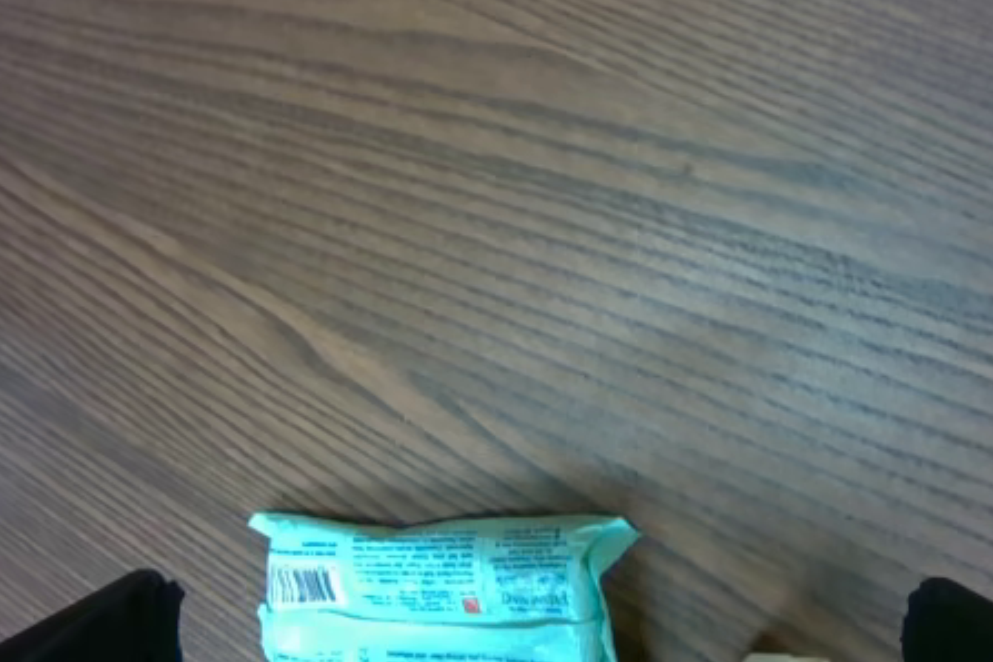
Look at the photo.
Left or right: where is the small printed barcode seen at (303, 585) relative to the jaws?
left
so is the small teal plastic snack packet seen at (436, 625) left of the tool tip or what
Yes
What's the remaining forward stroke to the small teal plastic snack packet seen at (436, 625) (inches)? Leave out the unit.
3.4
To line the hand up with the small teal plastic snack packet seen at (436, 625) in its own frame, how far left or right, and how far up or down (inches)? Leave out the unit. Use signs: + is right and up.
-1.5, -3.6
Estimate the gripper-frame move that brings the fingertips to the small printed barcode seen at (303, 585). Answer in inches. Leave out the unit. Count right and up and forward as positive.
-3.2, -3.6, 4.1
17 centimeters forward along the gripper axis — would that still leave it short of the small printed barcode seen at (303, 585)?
No
